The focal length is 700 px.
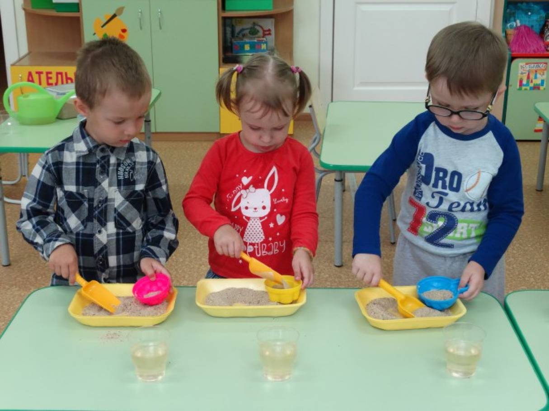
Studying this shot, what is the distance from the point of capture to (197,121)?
14.9ft

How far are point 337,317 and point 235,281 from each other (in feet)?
0.74

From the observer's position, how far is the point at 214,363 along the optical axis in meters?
1.13

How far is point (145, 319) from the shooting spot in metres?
1.23

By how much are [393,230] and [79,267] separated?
194 centimetres

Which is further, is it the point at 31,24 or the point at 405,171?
the point at 31,24

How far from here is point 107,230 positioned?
152 centimetres

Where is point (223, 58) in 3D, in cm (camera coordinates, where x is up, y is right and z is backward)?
(96, -33, -457)

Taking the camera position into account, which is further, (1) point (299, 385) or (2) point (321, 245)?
(2) point (321, 245)

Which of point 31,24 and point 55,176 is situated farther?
point 31,24

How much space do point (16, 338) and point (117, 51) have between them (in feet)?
1.96

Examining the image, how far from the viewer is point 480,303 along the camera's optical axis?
52.6 inches

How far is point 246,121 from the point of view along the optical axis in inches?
58.7

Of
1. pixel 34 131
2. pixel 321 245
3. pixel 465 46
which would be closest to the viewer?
pixel 465 46

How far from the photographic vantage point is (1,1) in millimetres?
4598

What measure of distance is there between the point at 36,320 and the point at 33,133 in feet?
5.13

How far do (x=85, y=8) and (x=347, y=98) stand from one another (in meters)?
1.86

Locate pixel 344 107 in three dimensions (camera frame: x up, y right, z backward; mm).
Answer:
(436, 310, -3109)

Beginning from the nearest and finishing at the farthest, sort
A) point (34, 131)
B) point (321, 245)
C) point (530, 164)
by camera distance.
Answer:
point (34, 131)
point (321, 245)
point (530, 164)

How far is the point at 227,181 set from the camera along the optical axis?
63.4 inches

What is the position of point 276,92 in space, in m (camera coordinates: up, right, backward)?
(0.24, 0.00, -1.47)

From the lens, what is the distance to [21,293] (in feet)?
8.99

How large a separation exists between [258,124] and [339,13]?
348 cm
